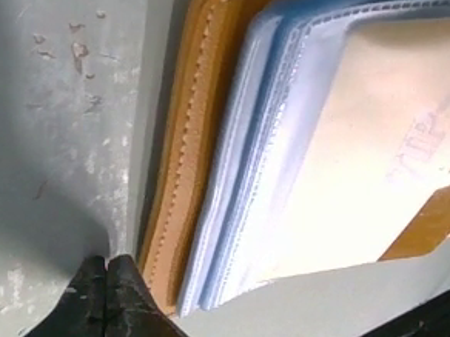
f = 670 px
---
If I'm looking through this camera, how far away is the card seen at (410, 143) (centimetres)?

15.2 centimetres

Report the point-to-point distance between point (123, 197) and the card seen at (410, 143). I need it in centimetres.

6.3 centimetres

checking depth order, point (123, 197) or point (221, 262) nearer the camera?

Point (123, 197)

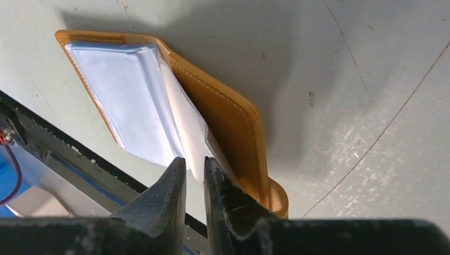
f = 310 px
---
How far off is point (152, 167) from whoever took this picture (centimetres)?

25.8 centimetres

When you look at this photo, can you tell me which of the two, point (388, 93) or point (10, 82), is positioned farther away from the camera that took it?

Point (10, 82)

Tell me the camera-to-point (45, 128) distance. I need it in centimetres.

33.8 centimetres

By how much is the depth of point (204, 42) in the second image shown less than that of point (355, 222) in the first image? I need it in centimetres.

2.7 centimetres

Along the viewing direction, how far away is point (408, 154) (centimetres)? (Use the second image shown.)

12.7 centimetres

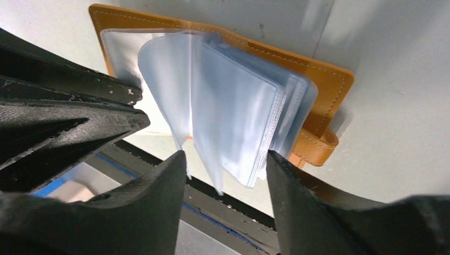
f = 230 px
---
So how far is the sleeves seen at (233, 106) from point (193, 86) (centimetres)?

3.6 centimetres

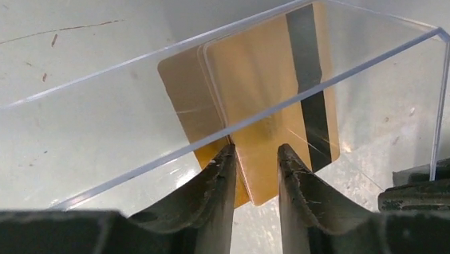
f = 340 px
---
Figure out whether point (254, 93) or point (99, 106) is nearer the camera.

Point (254, 93)

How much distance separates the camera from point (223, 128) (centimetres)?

15.5 centimetres

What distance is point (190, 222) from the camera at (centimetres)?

6.9 centimetres

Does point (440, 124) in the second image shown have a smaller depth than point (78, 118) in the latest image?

Yes

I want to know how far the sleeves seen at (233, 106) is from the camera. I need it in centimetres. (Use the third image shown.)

13.2 centimetres

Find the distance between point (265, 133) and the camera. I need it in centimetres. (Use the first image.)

13.2 centimetres

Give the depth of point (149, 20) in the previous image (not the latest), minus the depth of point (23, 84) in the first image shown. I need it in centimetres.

2.8 centimetres

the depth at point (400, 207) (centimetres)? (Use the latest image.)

13.1 centimetres

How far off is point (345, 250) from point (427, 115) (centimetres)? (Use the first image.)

4.4 centimetres

